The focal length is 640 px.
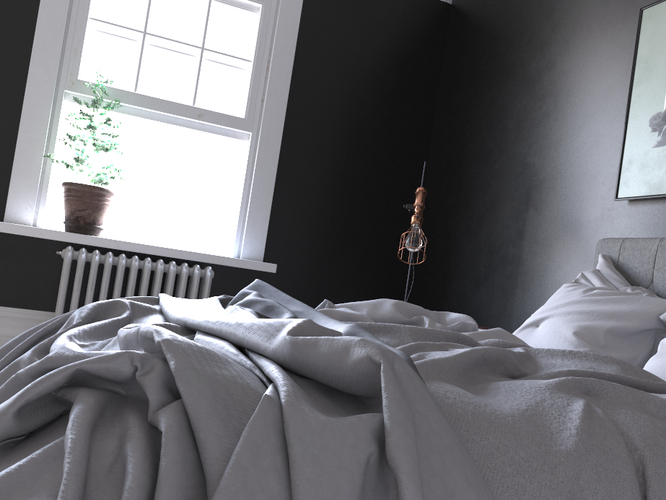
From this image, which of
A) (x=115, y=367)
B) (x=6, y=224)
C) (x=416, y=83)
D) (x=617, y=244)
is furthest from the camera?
(x=416, y=83)

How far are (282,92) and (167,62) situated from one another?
90 centimetres

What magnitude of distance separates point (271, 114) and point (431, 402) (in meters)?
4.26

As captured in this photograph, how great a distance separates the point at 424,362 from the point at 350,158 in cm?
416

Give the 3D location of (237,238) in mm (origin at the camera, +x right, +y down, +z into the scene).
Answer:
(-743, -92, 5003)

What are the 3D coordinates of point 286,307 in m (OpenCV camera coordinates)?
(-0.16, 0.20, 2.18)

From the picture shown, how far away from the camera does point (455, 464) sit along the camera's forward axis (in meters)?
1.02

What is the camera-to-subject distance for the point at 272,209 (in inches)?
205

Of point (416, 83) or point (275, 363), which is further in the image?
point (416, 83)

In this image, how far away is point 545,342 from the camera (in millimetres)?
2714

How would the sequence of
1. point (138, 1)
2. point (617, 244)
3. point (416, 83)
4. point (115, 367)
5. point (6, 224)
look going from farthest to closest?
1. point (416, 83)
2. point (138, 1)
3. point (6, 224)
4. point (617, 244)
5. point (115, 367)

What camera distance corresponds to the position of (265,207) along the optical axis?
16.6 feet

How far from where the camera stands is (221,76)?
497 centimetres

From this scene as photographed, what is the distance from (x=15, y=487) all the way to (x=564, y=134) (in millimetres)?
3851

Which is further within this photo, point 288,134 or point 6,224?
point 288,134

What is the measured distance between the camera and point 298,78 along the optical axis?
5.28 m

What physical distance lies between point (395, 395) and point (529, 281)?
11.1ft

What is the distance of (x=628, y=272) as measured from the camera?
3.17 m

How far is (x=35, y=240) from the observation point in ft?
15.1

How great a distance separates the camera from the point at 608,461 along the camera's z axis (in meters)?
1.24

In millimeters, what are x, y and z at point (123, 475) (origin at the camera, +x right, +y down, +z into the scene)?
(-289, 309, 878)

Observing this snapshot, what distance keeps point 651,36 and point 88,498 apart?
361 cm
